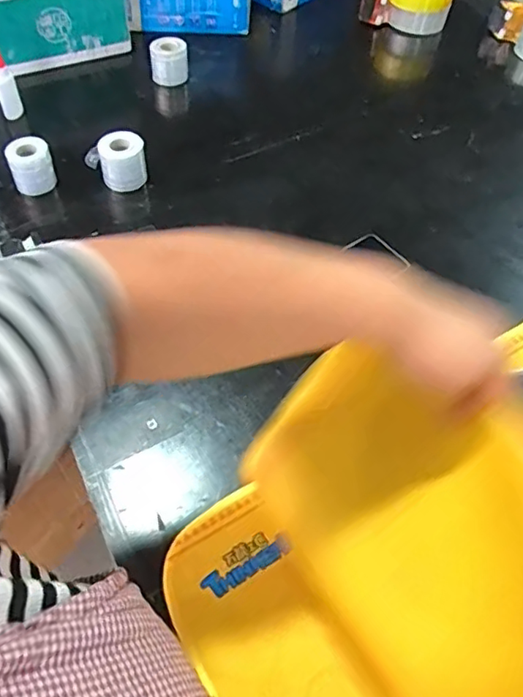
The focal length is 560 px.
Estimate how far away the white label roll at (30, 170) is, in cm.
84.3
